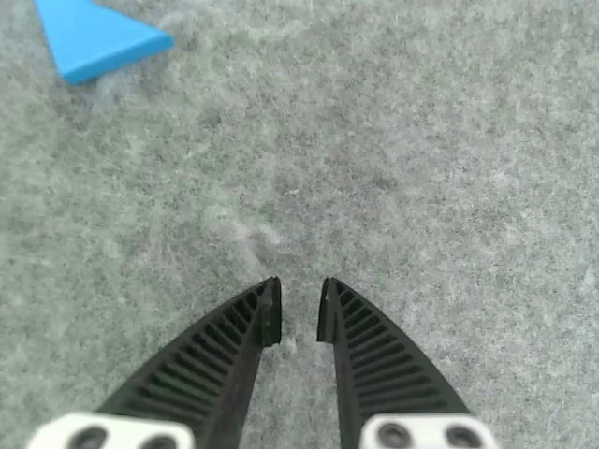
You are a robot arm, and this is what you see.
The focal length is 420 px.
Checking the blue triangle at pixel <93, 37> against pixel <266, 87>, the farther from the camera turns out to be pixel <266, 87>.
Checking pixel <236, 239> against pixel <574, 413>, the farther from the camera turns out to be pixel <574, 413>.
Checking pixel <549, 415> against pixel <257, 427>, the farther from the camera turns out to be pixel <549, 415>.
The distance from the camera to pixel <210, 71> comes out to 6.0 in.
In this image, the depth of pixel <297, 179> is roughly 6.1 in.
